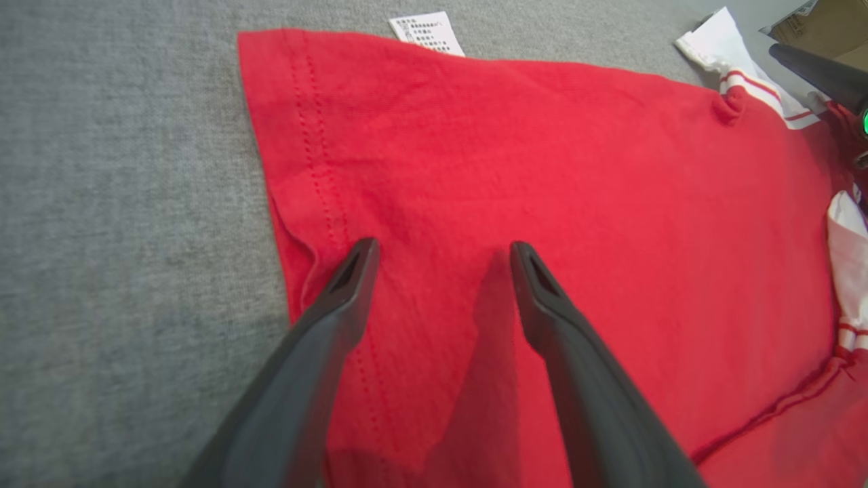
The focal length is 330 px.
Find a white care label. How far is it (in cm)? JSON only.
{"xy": [423, 29], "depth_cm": 12.6}
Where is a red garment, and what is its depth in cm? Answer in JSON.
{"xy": [450, 154], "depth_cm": 11.5}
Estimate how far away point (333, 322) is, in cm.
7.3
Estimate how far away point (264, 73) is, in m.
0.09
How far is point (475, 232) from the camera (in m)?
0.11
